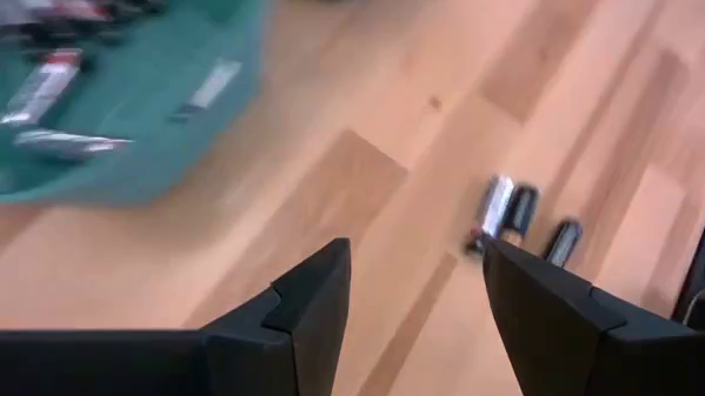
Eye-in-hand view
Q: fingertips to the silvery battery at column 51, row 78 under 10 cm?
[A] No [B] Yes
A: A
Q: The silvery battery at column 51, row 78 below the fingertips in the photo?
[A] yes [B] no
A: B
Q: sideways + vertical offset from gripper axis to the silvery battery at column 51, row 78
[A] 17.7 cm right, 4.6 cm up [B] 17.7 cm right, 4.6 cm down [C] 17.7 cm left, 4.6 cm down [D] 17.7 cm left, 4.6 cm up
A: D
